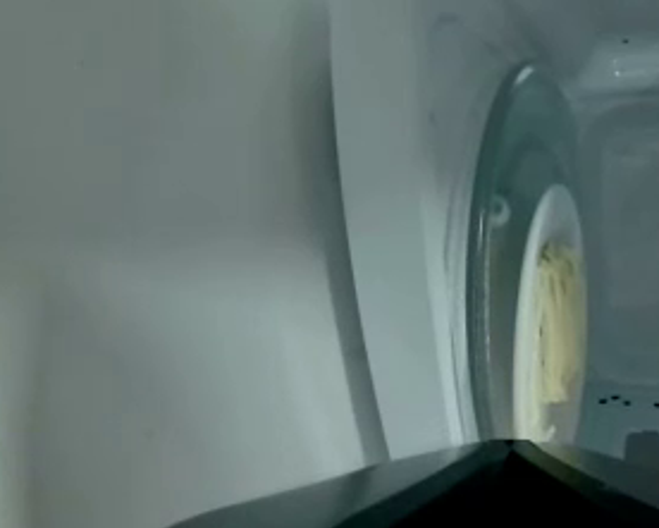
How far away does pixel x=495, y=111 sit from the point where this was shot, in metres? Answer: 0.113 m
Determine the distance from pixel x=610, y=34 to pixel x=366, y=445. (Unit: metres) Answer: 0.274 m
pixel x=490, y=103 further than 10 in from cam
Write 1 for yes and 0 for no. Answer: 0
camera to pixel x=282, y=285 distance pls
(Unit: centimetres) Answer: 11.9 cm
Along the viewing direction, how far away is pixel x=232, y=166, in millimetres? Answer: 107 mm
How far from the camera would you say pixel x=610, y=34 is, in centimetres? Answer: 15.9 cm
